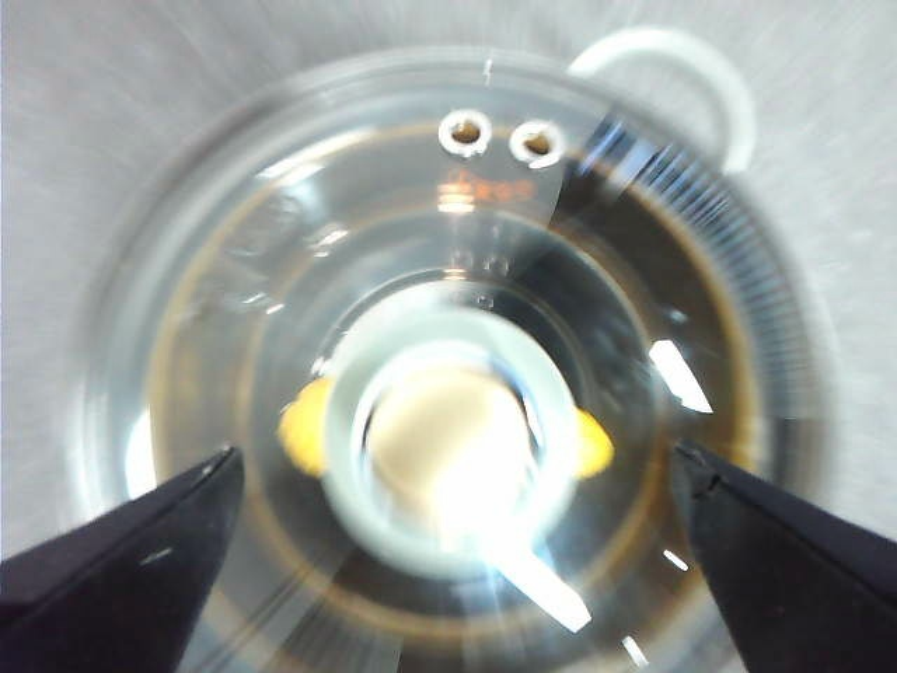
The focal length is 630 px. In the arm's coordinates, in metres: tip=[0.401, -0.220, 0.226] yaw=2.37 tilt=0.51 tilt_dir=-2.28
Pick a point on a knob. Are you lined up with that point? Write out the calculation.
Knob: at (450, 450)
Going straight down, the gripper lands at: (461, 461)
Error right in the picture ≈ -0.003 m
Error up in the picture ≈ 0.003 m
Picture right, in the arm's axes = (cos(yaw), sin(yaw)) = (cos(2.37), sin(2.37)) = (-0.717, 0.697)
Picture up, in the arm's axes = (-sin(yaw), cos(yaw)) = (-0.697, -0.717)
Move = error right × picture right + error up × picture up = -0.003 × (-0.717, 0.697) + 0.003 × (-0.697, -0.717) = (0.000, -0.004) m
New position = tip + move = (0.401, -0.220) + (0.000, -0.004) = (0.401, -0.224) m
Distance to move = √(0.000² + (-0.004)²) = 0.004 m
Lined up (within 0.02 m)? 0.004 < 0.02, so yes
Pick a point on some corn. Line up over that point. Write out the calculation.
Corn: at (302, 426)
Going straight down, the gripper lands at: (461, 461)
Error right in the picture ≈ -0.069 m
Error up in the picture ≈ 0.009 m
Picture right, in the arm's axes = (cos(yaw), sin(yaw)) = (cos(2.37), sin(2.37)) = (-0.717, 0.697)
Picture up, in the arm's axes = (-sin(yaw), cos(yaw)) = (-0.697, -0.717)
Move = error right × picture right + error up × picture up = -0.069 × (-0.717, 0.697) + 0.009 × (-0.697, -0.717) = (0.043, -0.055) m
New position = tip + move = (0.401, -0.220) + (0.043, -0.055) = (0.444, -0.275) m
Distance to move = √(0.043² + (-0.055)²) = 0.070 m
Lined up before moving (within 0.02 m)? 0.070 ≥ 0.02, so no
